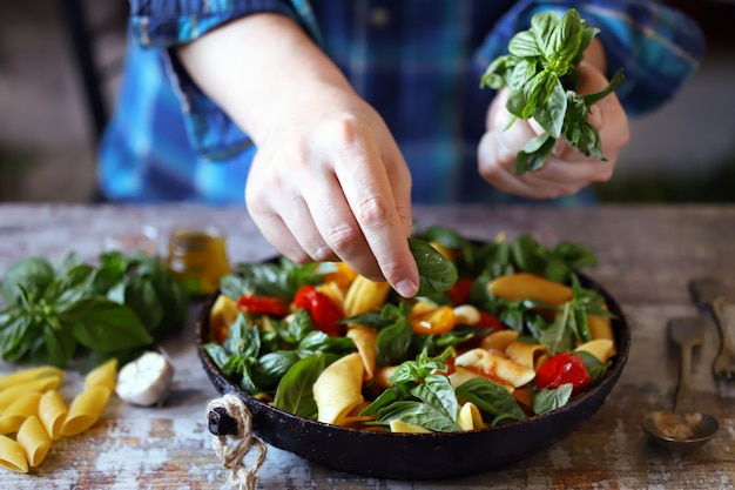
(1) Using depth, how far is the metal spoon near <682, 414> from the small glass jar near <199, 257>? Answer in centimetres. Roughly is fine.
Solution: 39
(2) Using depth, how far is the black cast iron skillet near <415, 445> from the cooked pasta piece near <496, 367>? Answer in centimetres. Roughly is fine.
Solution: 9
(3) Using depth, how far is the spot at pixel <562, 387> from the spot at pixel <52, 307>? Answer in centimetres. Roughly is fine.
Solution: 36
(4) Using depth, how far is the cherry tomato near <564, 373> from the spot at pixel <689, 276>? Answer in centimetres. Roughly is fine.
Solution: 31
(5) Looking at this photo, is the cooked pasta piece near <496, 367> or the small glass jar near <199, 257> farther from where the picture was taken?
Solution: small glass jar
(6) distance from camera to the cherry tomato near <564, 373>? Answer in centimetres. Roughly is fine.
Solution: 77
